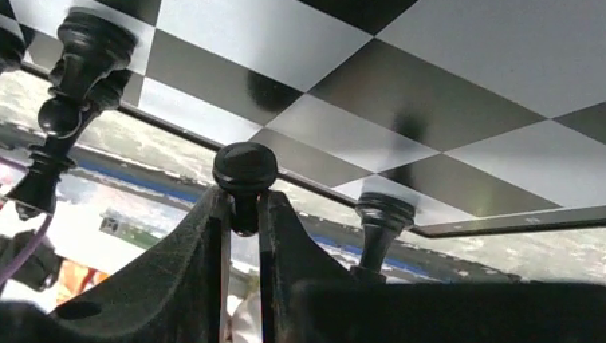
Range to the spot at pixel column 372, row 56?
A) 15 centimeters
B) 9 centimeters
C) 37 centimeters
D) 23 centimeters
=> B
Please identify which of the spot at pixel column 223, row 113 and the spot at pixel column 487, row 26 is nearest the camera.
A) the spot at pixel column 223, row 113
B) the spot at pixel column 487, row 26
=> B
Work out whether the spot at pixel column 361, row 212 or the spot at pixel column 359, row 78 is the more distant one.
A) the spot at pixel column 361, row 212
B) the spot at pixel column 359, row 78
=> A
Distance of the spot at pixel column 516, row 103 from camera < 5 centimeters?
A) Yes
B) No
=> B
